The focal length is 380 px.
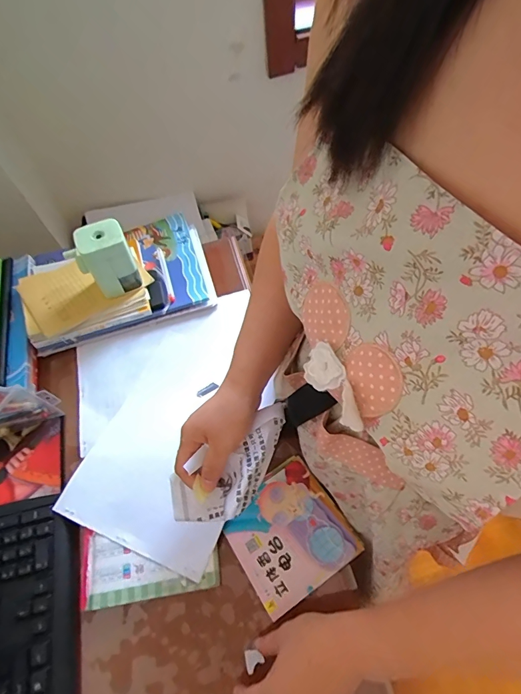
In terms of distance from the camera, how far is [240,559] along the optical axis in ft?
1.51

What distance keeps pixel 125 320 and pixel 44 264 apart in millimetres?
231

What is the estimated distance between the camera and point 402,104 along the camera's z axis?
0.19m

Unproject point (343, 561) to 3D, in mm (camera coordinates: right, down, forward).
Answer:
(96, 248, 446)

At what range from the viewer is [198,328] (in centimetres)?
63.8

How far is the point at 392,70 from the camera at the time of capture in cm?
17.5

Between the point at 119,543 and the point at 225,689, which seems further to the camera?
the point at 119,543

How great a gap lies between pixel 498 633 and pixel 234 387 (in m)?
0.28

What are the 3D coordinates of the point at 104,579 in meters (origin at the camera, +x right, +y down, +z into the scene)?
(-0.184, 0.274, 0.452)

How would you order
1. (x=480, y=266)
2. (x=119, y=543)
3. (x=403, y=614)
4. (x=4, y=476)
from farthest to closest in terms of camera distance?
(x=4, y=476) > (x=119, y=543) > (x=403, y=614) > (x=480, y=266)

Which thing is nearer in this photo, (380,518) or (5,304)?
(380,518)

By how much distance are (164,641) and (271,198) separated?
109.5 centimetres

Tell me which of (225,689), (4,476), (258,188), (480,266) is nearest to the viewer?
(480,266)

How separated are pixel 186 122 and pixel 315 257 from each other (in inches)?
37.27

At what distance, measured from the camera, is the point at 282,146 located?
114.7 centimetres

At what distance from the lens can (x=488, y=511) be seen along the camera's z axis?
0.21 meters

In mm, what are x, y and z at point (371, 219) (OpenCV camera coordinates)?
(62, -71, 214)

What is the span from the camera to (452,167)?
7.15 inches

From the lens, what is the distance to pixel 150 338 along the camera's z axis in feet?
2.09

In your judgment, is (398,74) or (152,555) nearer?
(398,74)

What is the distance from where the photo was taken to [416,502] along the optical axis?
1.148 feet

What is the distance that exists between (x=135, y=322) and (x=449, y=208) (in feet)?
1.79

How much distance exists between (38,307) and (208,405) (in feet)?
1.31
